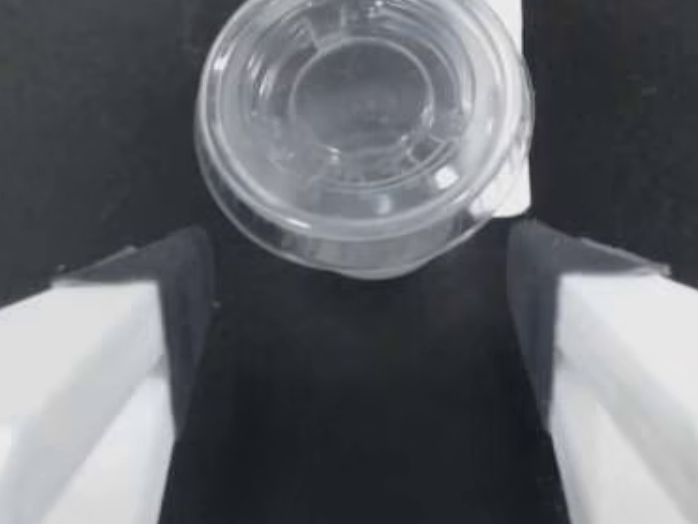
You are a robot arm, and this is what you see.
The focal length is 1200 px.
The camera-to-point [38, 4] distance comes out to 20 centimeters.
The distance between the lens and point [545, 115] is 19 centimeters.
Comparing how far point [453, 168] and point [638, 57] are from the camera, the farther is point [638, 57].
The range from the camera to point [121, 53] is 20 centimeters.
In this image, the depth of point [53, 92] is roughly 20 centimeters.
